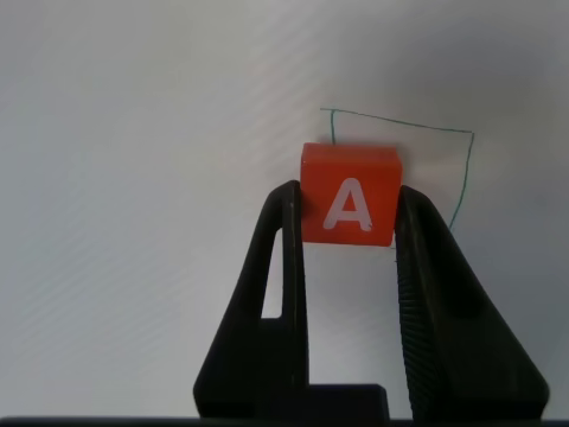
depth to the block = 11.6 centimeters
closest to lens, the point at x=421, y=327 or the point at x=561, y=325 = the point at x=421, y=327
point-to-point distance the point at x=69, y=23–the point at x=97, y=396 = 18.6 centimeters
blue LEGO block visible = N
